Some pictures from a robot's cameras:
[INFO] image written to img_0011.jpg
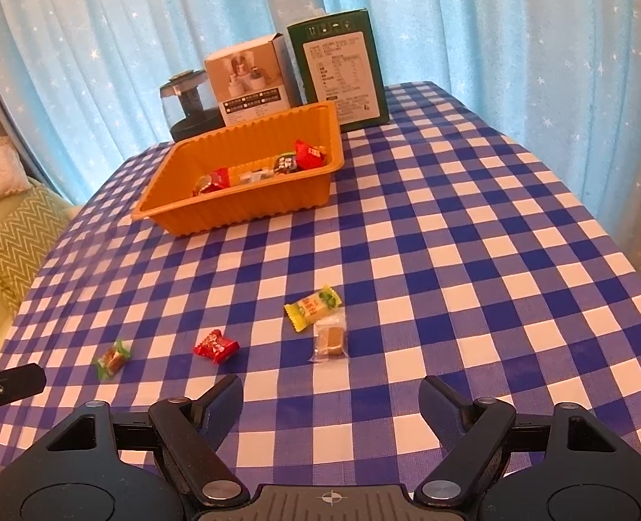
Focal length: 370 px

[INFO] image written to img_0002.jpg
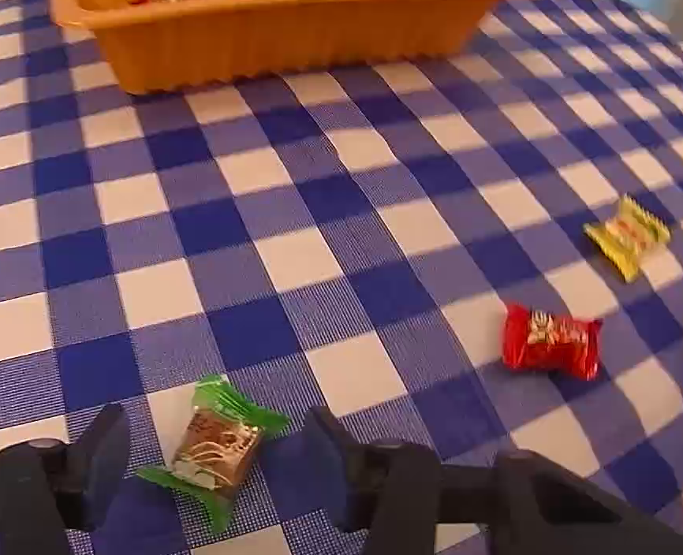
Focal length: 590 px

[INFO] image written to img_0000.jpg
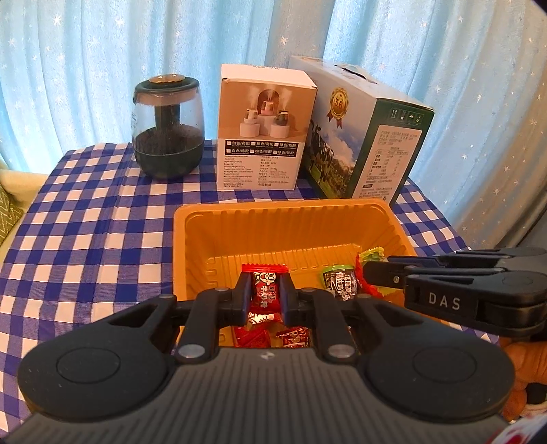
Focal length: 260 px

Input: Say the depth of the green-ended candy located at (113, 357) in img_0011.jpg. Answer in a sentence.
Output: The picture puts the green-ended candy located at (113, 357) in img_0011.jpg at a depth of 12.7 inches.
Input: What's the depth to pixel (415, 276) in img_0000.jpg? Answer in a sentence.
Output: The picture puts pixel (415, 276) in img_0000.jpg at a depth of 4.8 inches.
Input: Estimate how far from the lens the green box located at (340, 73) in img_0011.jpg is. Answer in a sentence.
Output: The distance from the camera to the green box located at (340, 73) in img_0011.jpg is 21.6 inches.
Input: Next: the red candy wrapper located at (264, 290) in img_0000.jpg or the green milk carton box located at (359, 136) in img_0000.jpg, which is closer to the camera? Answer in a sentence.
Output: Depth-wise, of the red candy wrapper located at (264, 290) in img_0000.jpg and the green milk carton box located at (359, 136) in img_0000.jpg, the nearer is the red candy wrapper.
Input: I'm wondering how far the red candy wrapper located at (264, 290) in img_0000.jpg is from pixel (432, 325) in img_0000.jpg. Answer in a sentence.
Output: distance from pixel (432, 325) in img_0000.jpg to the red candy wrapper located at (264, 290) in img_0000.jpg is roughly 3.6 inches
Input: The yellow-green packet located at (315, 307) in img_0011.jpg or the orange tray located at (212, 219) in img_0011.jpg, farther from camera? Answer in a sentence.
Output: Given the yellow-green packet located at (315, 307) in img_0011.jpg and the orange tray located at (212, 219) in img_0011.jpg, the farther one from the lens is the orange tray.
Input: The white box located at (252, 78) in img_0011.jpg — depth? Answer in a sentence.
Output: Along the camera's viewing axis, the white box located at (252, 78) in img_0011.jpg is 24.5 inches out.
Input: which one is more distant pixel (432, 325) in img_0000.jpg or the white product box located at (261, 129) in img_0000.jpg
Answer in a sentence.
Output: Between pixel (432, 325) in img_0000.jpg and the white product box located at (261, 129) in img_0000.jpg, the greater distance from the camera belongs to the white product box located at (261, 129) in img_0000.jpg.
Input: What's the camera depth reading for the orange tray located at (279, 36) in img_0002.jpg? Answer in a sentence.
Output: Relative to the camera, the orange tray located at (279, 36) in img_0002.jpg sits at a depth of 11.2 inches.
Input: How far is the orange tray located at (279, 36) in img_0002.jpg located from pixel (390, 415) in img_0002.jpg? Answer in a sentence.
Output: Taking depth into account, the orange tray located at (279, 36) in img_0002.jpg and pixel (390, 415) in img_0002.jpg are 7.8 inches apart.
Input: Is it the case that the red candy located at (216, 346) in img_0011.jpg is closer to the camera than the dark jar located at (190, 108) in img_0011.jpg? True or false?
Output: True
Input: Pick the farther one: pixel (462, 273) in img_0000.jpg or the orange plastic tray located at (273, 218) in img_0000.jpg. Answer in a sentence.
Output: Comparing pixel (462, 273) in img_0000.jpg with the orange plastic tray located at (273, 218) in img_0000.jpg, the object at greater depth is the orange plastic tray located at (273, 218) in img_0000.jpg.
